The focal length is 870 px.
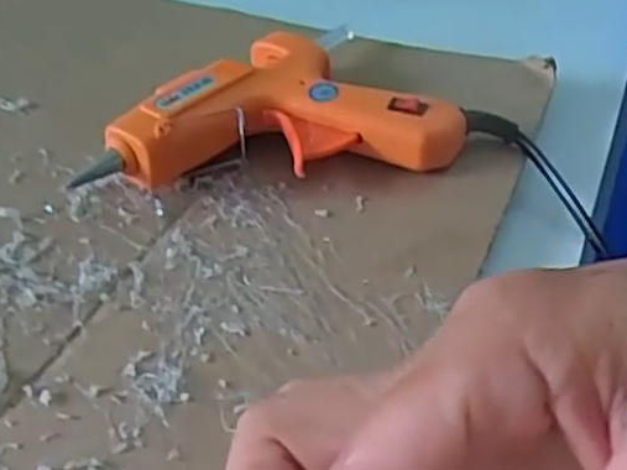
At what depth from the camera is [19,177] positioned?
0.373 metres

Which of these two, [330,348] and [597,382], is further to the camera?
[330,348]

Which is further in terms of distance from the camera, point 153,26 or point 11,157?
point 153,26

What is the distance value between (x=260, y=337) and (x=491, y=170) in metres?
0.131

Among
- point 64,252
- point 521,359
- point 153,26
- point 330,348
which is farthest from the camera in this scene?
point 153,26

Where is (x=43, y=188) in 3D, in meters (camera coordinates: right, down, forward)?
(-0.114, -0.020, 0.368)

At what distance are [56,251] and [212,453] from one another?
0.384ft

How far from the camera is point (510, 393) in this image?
0.151 metres

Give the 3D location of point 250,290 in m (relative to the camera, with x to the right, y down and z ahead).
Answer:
(-0.023, 0.020, 0.313)

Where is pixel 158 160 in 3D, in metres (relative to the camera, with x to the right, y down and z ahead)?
(-0.062, -0.030, 0.350)

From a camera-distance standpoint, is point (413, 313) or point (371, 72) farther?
point (371, 72)

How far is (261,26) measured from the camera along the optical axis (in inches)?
19.28

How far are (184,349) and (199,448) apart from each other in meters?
0.041

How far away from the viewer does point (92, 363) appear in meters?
0.292

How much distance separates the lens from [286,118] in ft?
1.207

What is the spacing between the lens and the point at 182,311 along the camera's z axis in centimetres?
30.8

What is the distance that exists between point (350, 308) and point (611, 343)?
0.515 feet

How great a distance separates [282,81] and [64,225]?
0.366 feet

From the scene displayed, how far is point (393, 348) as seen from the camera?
28.7 cm

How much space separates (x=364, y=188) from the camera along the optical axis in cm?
35.8

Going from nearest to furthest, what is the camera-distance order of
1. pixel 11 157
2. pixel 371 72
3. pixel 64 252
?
pixel 64 252
pixel 11 157
pixel 371 72

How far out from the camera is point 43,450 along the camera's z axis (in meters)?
0.264

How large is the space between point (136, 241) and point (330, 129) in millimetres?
93
